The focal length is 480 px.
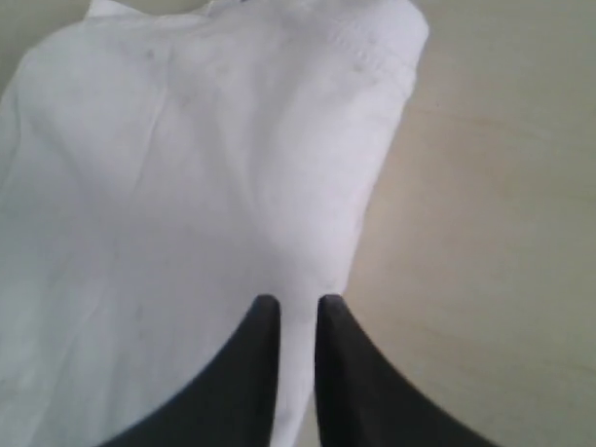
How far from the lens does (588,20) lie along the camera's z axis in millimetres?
143

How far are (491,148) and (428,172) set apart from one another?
0.068ft

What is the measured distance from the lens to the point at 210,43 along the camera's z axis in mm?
183

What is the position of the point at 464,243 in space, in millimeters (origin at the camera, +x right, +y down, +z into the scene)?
(51, 6, 149)

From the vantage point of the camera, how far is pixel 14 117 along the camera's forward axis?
0.298 metres

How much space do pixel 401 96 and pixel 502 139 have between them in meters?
0.035

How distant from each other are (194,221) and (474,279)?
97mm

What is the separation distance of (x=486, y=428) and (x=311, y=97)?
4.40 inches

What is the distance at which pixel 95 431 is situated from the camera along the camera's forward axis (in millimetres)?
203

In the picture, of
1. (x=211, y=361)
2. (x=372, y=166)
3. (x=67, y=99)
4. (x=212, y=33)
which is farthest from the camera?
(x=67, y=99)

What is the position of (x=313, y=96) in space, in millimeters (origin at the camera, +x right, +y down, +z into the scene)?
(5, -42, 158)

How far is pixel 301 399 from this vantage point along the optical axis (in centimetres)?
15.2

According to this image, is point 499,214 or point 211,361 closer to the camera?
point 211,361

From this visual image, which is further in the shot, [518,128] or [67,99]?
[67,99]

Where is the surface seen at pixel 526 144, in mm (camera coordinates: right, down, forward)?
(69, -24, 144)

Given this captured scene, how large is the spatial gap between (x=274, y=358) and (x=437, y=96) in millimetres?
107

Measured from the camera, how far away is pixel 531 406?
0.134 metres

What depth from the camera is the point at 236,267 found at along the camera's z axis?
16.0cm

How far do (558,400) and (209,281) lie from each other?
11.0 centimetres

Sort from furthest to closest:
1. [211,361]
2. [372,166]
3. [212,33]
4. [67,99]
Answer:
1. [67,99]
2. [212,33]
3. [372,166]
4. [211,361]

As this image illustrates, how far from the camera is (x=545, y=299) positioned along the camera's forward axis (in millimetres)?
135

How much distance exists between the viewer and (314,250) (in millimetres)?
146

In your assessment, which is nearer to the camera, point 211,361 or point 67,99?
point 211,361
